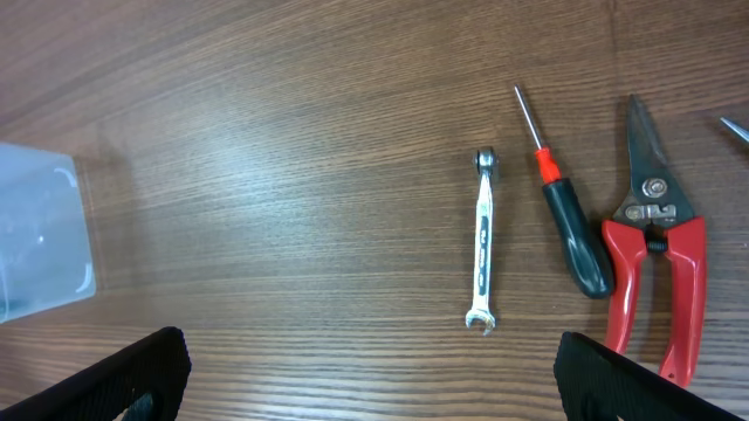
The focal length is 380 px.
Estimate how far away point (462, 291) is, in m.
0.28
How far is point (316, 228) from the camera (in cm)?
31.6
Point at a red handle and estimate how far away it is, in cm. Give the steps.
Pixel: (623, 237)
Edges: (624, 224), (627, 346)
Span in pixels = √((627 - 624)² + (346 - 224)²) = 122 px
Physical span ≈ 7.5 cm
Depth = focal length × physical span / span in pixels = 380 × 7.5 / 122 = 23.4 cm
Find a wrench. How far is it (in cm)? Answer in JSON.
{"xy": [485, 159], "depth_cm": 23.8}
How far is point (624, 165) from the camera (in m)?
0.24
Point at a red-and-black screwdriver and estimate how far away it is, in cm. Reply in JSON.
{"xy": [589, 264], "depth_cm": 23.1}
